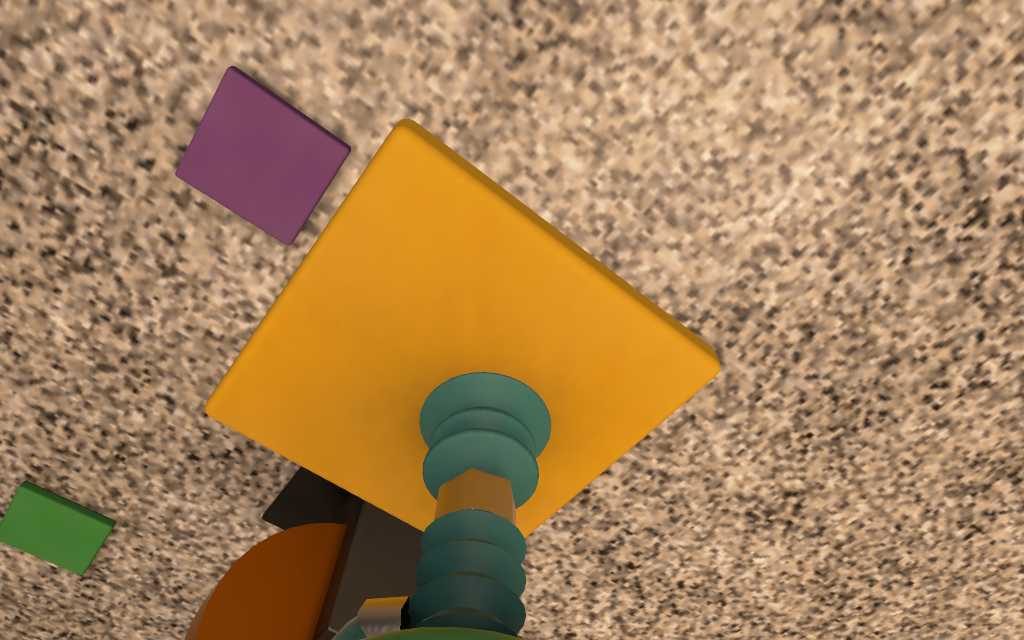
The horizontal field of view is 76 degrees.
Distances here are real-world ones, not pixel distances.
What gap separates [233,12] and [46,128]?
12.6 centimetres

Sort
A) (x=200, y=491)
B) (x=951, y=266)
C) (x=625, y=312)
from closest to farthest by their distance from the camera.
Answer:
(x=625, y=312) < (x=951, y=266) < (x=200, y=491)

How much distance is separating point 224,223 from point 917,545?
1.761ft

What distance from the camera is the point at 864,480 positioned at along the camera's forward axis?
462 mm

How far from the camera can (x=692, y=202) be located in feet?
1.185

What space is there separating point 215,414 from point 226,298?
301mm

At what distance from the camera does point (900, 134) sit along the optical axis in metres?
0.340

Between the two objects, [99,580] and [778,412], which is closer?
[778,412]

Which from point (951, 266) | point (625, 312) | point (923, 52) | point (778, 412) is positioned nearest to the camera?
point (625, 312)

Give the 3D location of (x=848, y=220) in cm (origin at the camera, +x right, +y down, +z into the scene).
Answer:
(18.8, -5.6, 36.5)

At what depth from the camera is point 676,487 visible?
1.539 feet

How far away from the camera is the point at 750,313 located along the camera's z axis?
396 mm

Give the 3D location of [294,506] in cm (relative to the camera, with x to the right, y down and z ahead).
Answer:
(-16.0, 13.7, 48.0)

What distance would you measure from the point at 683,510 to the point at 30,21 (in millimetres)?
491

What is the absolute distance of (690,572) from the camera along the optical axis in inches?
20.25

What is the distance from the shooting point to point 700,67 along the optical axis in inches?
12.83

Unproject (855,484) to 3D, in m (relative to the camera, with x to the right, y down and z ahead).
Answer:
(0.244, 0.117, 0.464)

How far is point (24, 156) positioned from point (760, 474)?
19.53 inches

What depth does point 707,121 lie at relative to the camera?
33.9 cm

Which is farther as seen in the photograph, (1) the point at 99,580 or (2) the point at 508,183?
(1) the point at 99,580

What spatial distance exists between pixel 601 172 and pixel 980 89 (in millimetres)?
192

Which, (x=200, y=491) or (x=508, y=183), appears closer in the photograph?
(x=508, y=183)

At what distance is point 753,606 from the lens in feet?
1.750
